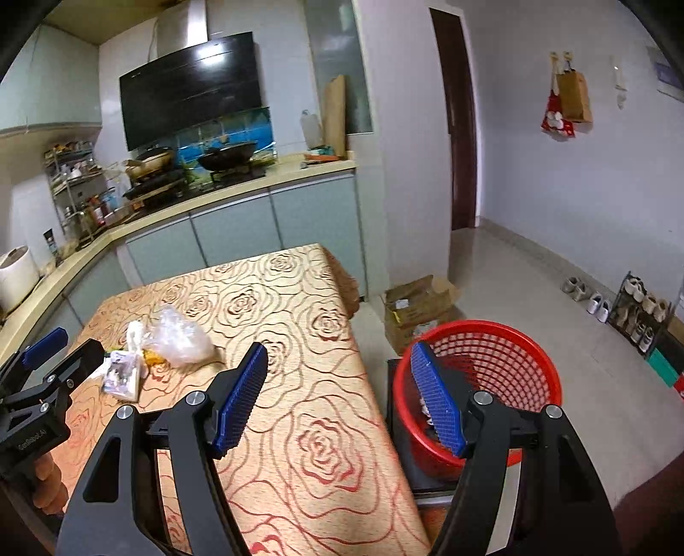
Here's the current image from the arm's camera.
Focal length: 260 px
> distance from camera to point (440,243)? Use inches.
About 42.7 inches from the camera.
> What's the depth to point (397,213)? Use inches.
Maybe 37.6 inches.
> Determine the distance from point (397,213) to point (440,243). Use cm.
~27.1 centimetres
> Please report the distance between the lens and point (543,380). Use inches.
Roughly 9.2 inches.
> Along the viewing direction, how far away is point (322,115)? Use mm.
I'd estimate 1323 millimetres.
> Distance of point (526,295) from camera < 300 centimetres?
Yep.
